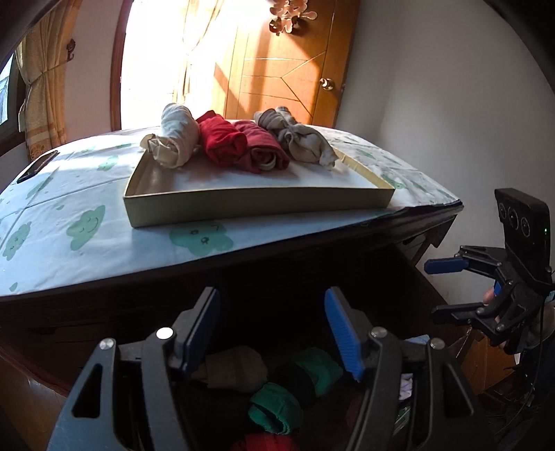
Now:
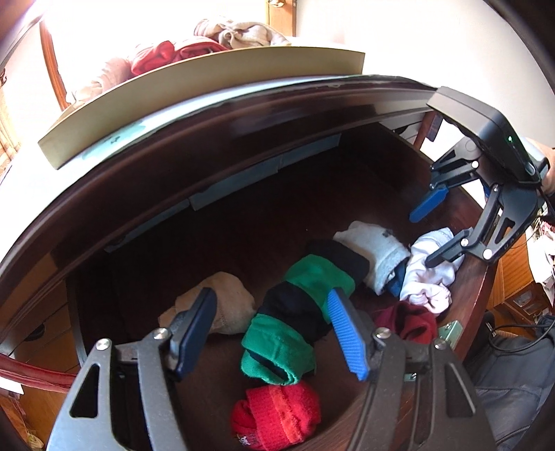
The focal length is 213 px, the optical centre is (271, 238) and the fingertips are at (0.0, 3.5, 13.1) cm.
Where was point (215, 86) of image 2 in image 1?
[276, 211]
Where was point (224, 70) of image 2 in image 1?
[287, 201]
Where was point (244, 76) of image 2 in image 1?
[299, 206]
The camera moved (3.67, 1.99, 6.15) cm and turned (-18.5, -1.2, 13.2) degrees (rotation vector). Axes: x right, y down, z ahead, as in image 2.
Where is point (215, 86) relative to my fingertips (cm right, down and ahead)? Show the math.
Match in image 1: (276, 211)
Lens distortion: too large to triangulate
Depth by eye: about 12.0 cm
Right of the camera: about -4.0 cm
Down from the camera: about -10.9 cm
From the fingertips = (right, down, depth) - fingertips = (-4.0, -10.9, 12.0) - (0.0, 3.5, 13.1) = (-4.0, -14.4, -1.1) cm
Between the fingers? no
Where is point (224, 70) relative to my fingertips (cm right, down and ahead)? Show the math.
Match in image 1: (287, 201)
Lens distortion: too large to triangulate
Depth by eye: about 11.2 cm
Right of the camera: about -3.3 cm
Down from the camera: about -11.7 cm
From the fingertips = (right, down, depth) - fingertips = (-3.3, -11.7, 11.2) - (0.0, 3.5, 13.1) = (-3.3, -15.2, -1.9) cm
Between the fingers? no
